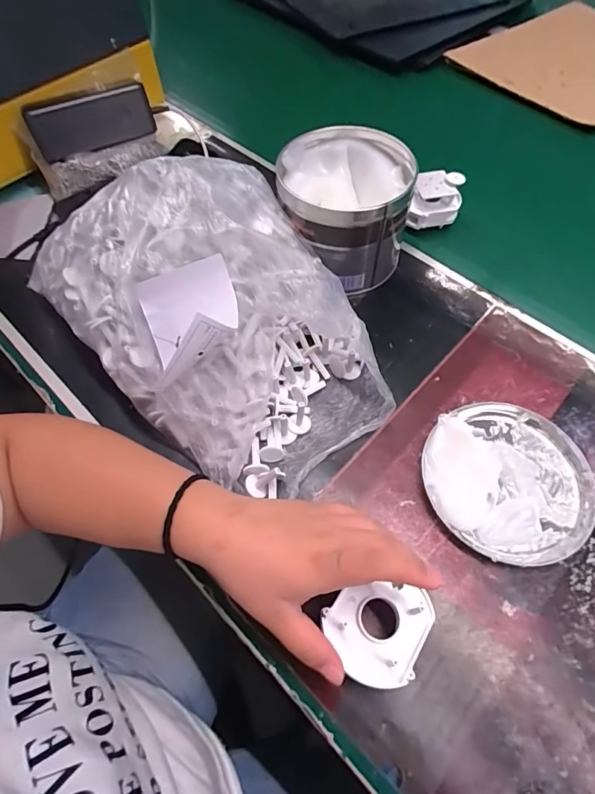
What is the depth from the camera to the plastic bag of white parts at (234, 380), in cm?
36.1
